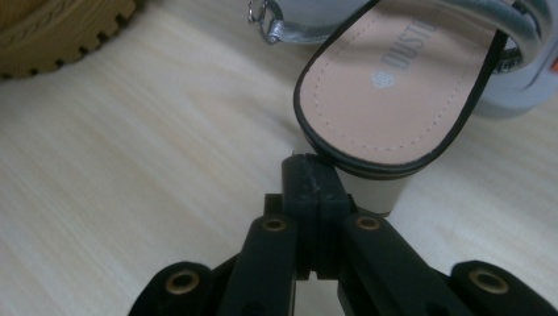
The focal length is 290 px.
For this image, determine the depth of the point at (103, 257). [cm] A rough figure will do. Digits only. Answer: 15
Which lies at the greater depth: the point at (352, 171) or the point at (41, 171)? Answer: point at (41, 171)
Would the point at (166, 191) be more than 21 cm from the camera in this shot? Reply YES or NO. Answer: NO.
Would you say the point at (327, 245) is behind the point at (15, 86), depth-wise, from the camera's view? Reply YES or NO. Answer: NO.
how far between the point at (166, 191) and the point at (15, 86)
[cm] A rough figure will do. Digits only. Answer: 14
